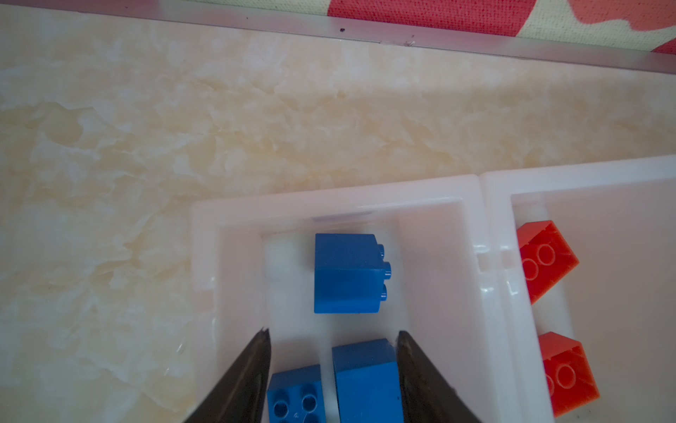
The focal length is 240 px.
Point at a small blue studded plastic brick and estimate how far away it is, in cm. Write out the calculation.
Position in the image: (353, 272)
Edges: (314, 273), (391, 273)
Apparent size = 391 - 314 = 77 px
Actual size: about 3.7 cm
Distance from the camera = focal length * actual size / apparent size = 240 * 3.7 / 77 = 11.5 cm
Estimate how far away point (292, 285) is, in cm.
16.1
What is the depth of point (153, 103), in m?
0.173
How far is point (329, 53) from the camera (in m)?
0.189
